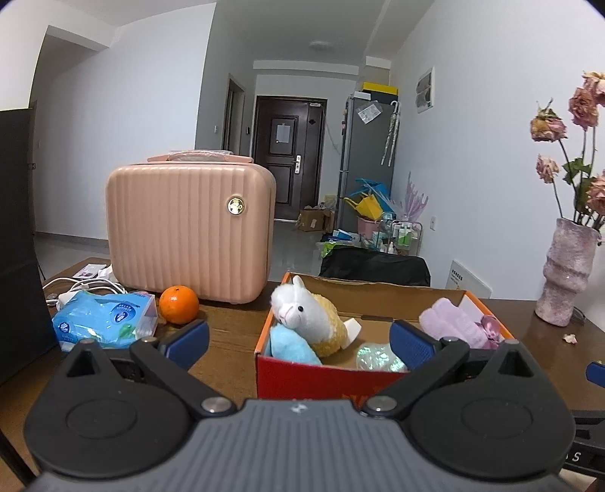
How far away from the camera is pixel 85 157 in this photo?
244.3 cm

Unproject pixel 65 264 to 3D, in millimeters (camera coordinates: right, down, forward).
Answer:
(-2479, 121, 2221)

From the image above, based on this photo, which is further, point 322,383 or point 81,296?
point 81,296

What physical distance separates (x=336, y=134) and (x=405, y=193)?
2460 mm

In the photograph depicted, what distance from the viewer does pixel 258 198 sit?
0.42m

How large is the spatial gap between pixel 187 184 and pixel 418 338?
15.71 inches

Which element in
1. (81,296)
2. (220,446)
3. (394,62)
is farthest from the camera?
(394,62)

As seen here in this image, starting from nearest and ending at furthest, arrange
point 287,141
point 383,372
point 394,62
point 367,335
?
point 383,372, point 367,335, point 394,62, point 287,141

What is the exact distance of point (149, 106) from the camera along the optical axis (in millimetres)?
2290

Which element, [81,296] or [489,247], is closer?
[81,296]

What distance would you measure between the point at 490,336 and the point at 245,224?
38.8 centimetres

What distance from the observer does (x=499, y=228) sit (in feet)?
3.40

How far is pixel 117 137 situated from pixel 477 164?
320.2 cm

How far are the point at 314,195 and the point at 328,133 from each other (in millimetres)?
1089

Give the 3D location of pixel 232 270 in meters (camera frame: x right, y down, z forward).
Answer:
(-0.109, 0.028, 0.449)

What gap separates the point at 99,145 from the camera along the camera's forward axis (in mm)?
2403

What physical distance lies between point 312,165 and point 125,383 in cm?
477.1

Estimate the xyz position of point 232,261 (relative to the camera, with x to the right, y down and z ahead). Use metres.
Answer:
(-0.108, 0.013, 0.445)

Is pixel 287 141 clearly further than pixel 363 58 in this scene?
Yes

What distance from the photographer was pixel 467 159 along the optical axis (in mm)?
1327

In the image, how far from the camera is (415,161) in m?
2.18

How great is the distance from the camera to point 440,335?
30.3cm

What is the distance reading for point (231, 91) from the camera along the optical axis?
329.4 centimetres
